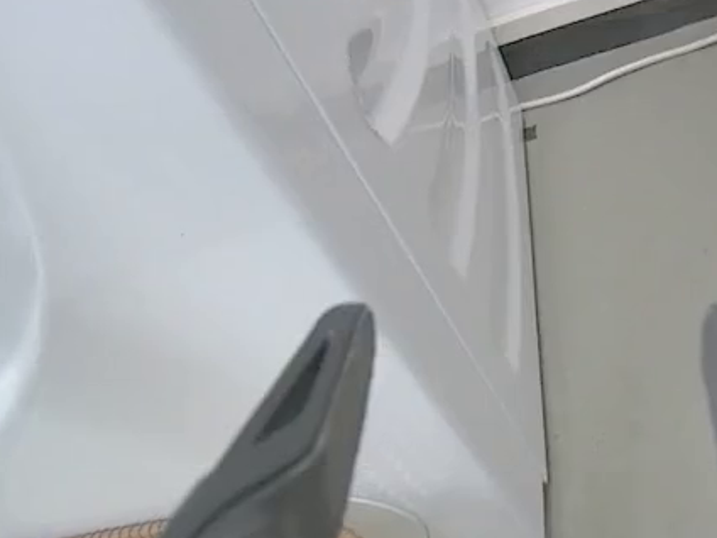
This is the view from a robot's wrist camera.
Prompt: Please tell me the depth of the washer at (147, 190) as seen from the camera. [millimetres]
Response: 301mm, roughly.

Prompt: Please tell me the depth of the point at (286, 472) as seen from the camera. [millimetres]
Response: 85mm, roughly.

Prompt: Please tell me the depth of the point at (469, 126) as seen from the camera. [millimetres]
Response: 589mm, roughly.

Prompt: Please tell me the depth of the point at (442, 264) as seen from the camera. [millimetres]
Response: 434mm, roughly.

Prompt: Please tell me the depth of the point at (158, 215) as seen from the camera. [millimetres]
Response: 309mm, roughly.

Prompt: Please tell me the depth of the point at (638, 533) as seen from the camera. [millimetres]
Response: 494mm, roughly.

